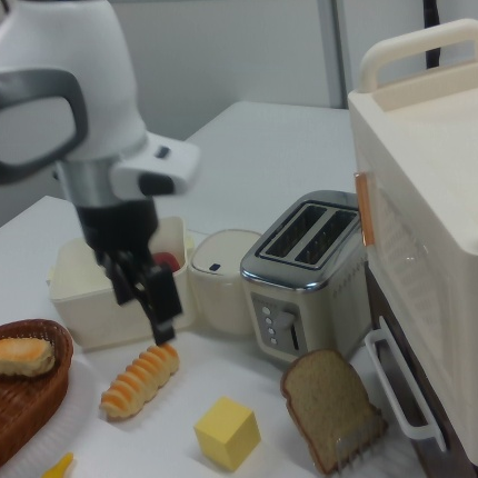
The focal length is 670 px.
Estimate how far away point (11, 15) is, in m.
0.52
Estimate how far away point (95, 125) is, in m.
0.56
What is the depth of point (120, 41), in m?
0.55
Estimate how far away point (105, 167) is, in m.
0.58
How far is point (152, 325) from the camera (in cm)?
66.5
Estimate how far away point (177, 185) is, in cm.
58.1
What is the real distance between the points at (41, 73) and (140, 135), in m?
0.11
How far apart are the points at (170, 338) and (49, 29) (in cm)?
32.0
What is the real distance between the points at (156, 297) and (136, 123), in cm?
16.0
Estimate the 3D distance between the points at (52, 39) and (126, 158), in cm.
11.8
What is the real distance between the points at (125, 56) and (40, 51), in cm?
7.6
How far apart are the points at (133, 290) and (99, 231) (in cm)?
7.2
